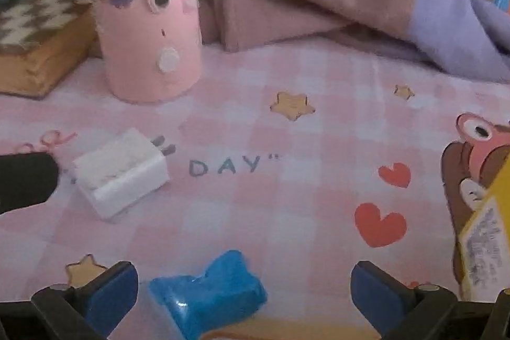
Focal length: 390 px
<question>Is the white block at (114, 176) too big across to fit between gripper fingers set to 0.028 m? Return JSON.</question>
<answer>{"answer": true}</answer>
<question>From the camera's view, does the chessboard box at (33, 43) sit to the right or to the left of the white block at (114, 176)? Return JSON.</question>
<answer>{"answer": "left"}</answer>
<question>Picture-wise, is the chessboard box at (33, 43) up or down from the white block at (114, 176)? Return JSON.</question>
<answer>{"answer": "up"}</answer>
